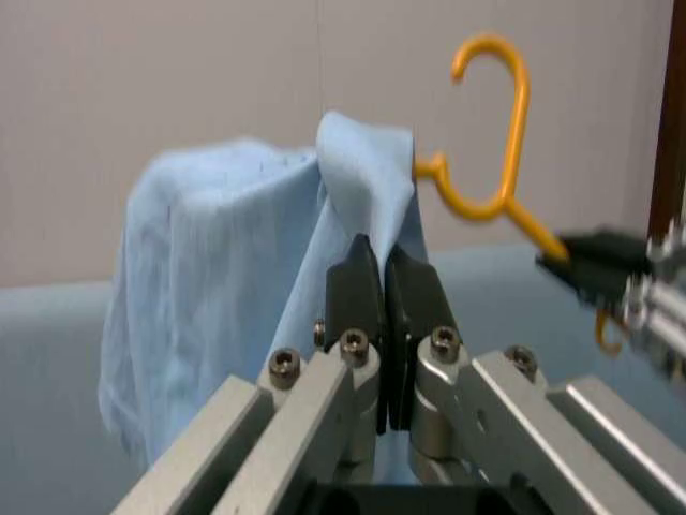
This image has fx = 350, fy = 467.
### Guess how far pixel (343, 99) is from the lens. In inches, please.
~29.6 in

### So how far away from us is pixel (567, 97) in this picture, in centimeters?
~77.6 cm

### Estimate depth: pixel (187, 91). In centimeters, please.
~68.2 cm

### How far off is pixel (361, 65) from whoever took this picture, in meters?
~0.744 m

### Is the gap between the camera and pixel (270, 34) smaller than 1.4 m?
yes

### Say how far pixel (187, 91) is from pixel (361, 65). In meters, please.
~0.360 m

